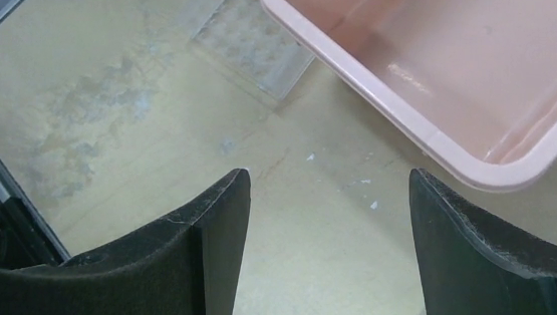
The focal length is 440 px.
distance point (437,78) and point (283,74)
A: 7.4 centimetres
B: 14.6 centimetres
B
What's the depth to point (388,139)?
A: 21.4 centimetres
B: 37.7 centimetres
B
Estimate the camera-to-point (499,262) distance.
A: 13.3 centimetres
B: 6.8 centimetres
B
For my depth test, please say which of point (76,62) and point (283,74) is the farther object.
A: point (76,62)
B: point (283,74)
A
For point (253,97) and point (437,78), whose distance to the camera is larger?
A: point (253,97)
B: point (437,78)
A
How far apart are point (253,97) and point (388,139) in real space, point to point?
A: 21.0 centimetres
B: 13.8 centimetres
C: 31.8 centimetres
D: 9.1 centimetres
B
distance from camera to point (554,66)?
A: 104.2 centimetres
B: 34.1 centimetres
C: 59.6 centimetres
B
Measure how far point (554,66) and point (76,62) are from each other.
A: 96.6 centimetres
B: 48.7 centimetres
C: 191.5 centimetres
B
